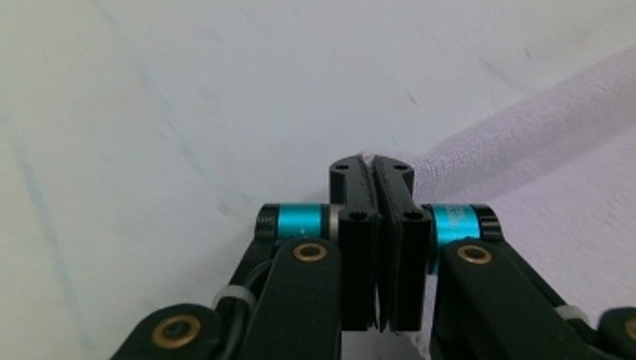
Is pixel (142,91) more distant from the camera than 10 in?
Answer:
no
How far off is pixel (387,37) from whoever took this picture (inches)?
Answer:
Maybe 7.3 in.
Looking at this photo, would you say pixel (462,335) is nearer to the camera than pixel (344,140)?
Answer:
yes
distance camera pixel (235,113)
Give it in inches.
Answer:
Estimated at 6.4 in.
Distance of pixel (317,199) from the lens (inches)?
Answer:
Maybe 5.7 in.
